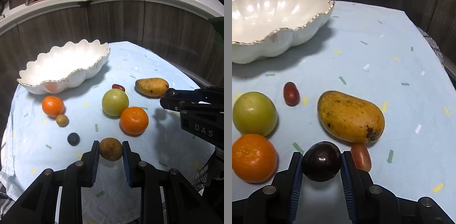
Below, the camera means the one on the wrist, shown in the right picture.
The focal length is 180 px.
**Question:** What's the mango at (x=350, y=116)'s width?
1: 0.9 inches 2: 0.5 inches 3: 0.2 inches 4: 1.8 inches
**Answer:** 4

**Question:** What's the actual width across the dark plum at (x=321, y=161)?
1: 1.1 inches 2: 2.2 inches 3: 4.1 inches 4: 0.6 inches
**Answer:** 1

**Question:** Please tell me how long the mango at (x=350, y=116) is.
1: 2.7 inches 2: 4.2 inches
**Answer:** 1

